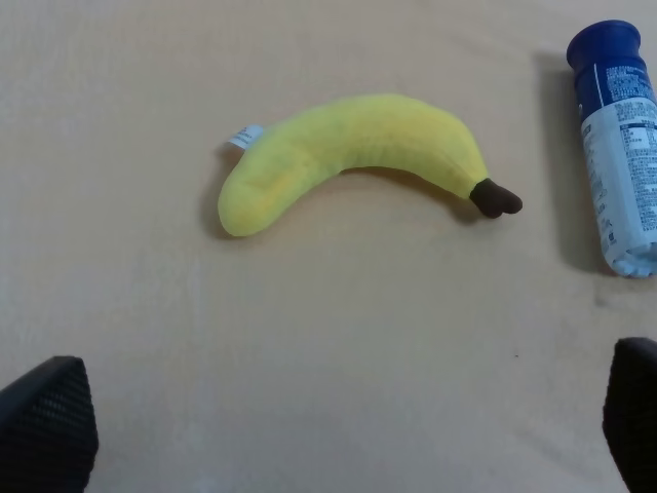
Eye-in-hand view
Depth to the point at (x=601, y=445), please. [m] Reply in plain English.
0.337 metres or so.

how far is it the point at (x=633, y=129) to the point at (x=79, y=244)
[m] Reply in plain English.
The distance is about 0.343 metres.

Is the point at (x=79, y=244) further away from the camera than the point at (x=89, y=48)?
No.

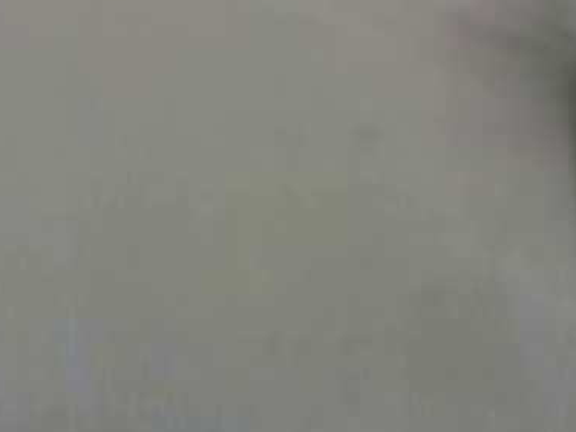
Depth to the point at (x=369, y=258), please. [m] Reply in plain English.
0.417 metres or so.

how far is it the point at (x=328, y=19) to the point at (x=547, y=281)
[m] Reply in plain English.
The distance is about 0.184 metres.

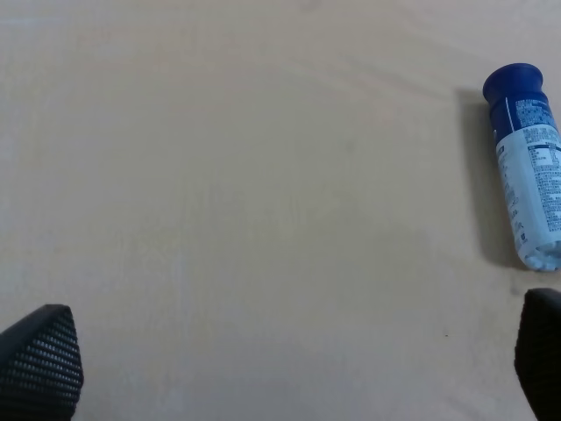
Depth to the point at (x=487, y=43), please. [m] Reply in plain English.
0.530 metres or so.

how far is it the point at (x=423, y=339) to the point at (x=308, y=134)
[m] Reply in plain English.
The distance is about 0.195 metres.

